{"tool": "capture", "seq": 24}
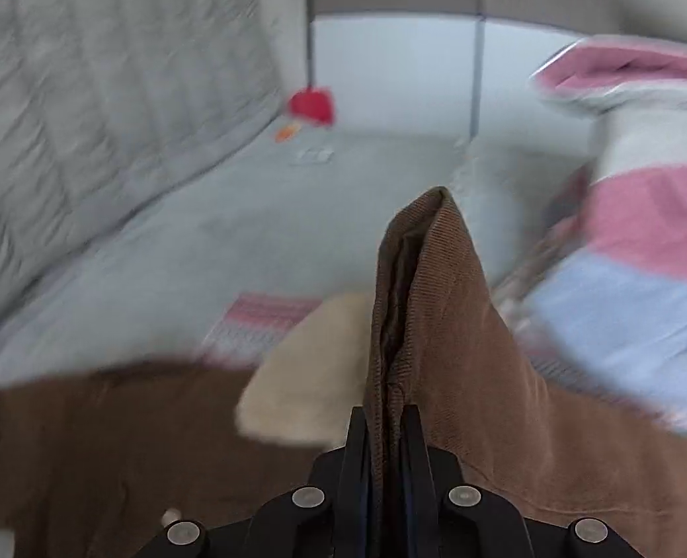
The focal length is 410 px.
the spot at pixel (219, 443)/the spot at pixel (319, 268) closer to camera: the spot at pixel (219, 443)
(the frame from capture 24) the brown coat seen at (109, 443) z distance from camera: 32.5 centimetres
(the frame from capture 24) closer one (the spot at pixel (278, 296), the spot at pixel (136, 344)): the spot at pixel (136, 344)
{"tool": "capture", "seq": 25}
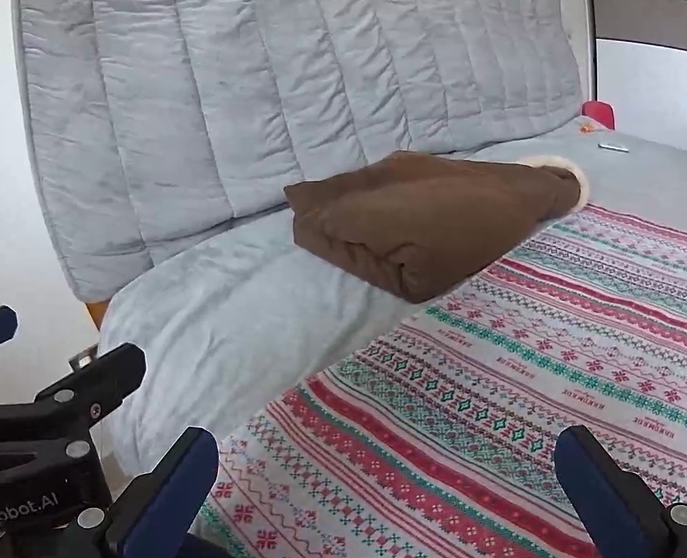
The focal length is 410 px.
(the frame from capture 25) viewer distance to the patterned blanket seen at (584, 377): 33.3 centimetres
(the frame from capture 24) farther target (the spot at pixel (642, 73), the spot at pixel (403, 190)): the spot at pixel (403, 190)
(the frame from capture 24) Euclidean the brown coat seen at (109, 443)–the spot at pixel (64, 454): 5.6 centimetres
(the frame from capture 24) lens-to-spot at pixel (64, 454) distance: 30.6 centimetres
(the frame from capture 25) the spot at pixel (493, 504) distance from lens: 24.2 centimetres
